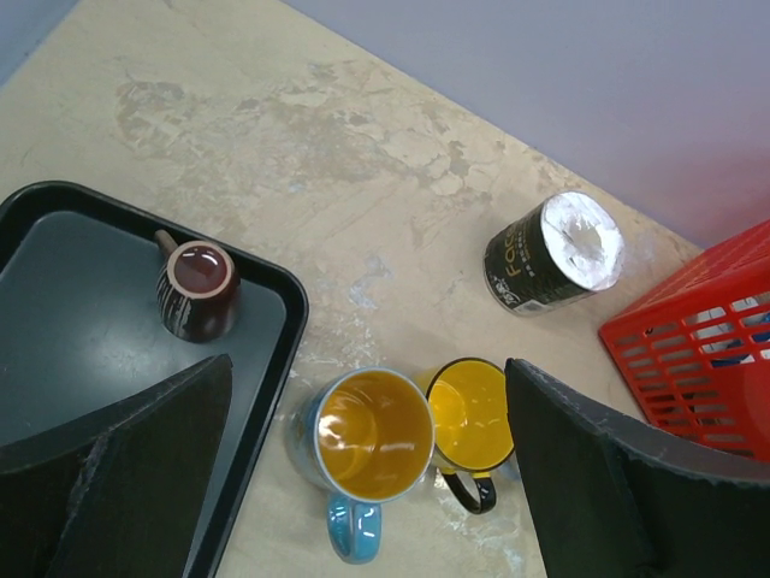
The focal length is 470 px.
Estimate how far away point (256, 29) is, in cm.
49.4
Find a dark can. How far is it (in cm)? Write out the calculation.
Pixel: (560, 255)
Endpoints: (486, 278), (618, 228)
Span in the image = sqrt((618 - 486)^2 + (278 - 228)^2) = 141 px
Physical span ≈ 13.7 cm
Distance from the camera = focal length * physical span / span in the image = 470 * 13.7 / 141 = 45.7 cm
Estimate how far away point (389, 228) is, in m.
0.485
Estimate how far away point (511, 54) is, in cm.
50.2
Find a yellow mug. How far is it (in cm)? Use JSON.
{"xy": [463, 390], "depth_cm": 42.6}
